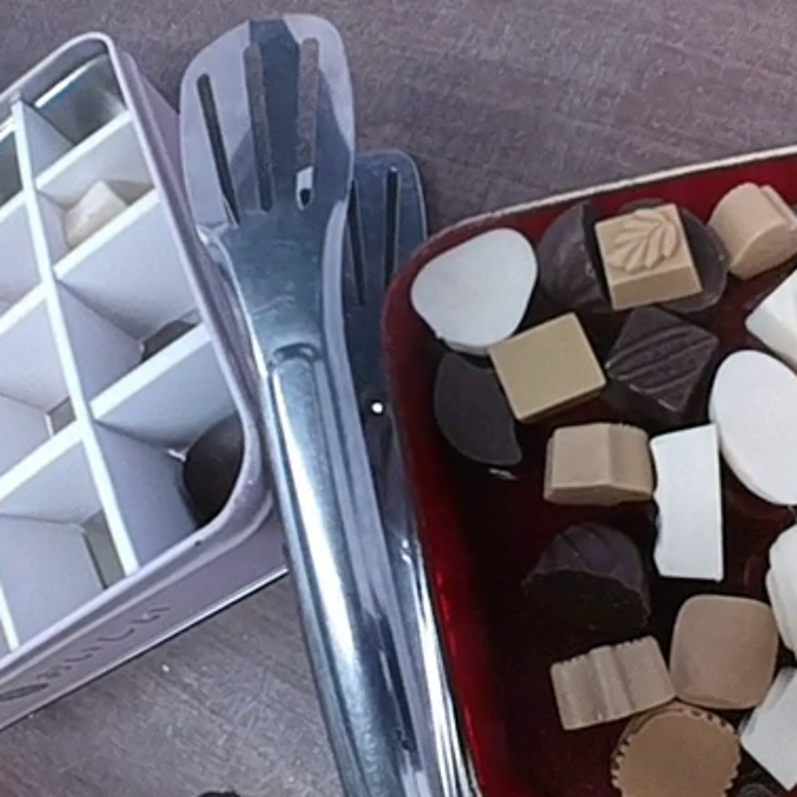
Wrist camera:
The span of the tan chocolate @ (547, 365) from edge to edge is 2.4 cm.
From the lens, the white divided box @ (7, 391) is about 19.5 cm away.
